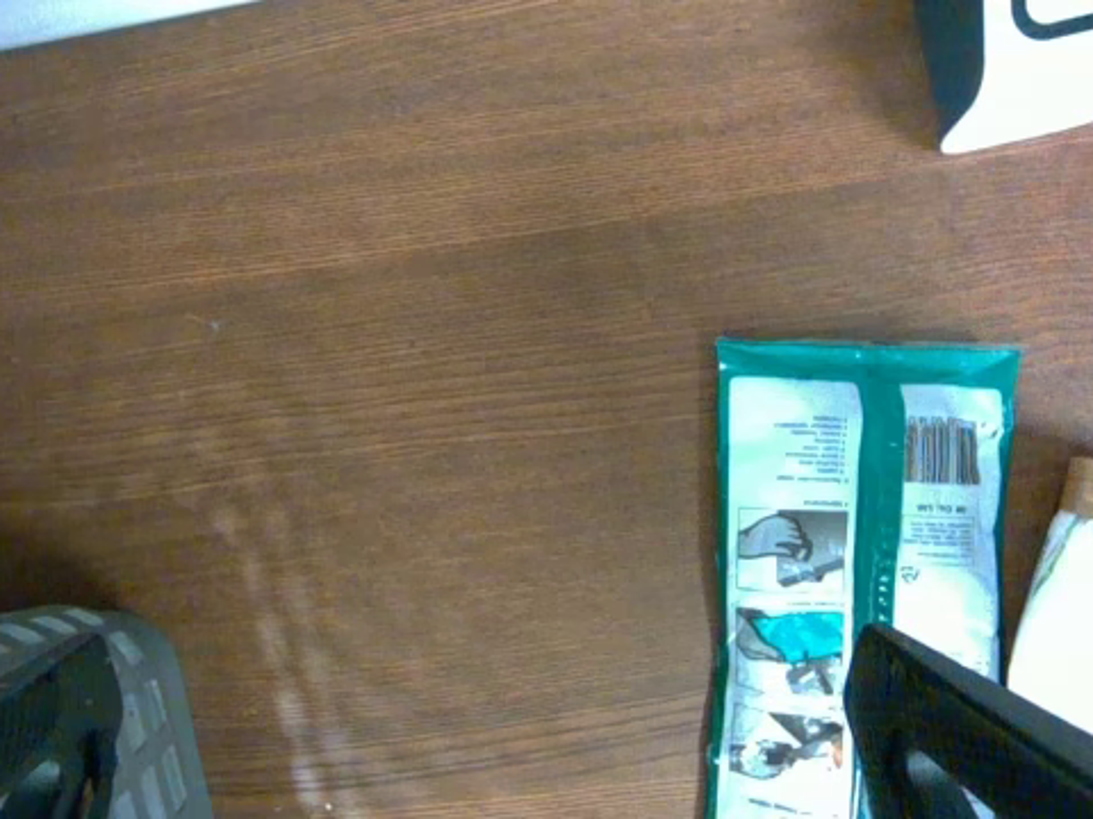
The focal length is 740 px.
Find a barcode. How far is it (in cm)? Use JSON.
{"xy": [937, 435], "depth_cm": 34.5}
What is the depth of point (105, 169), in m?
0.397
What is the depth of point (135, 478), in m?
0.389
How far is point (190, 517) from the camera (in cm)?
38.6
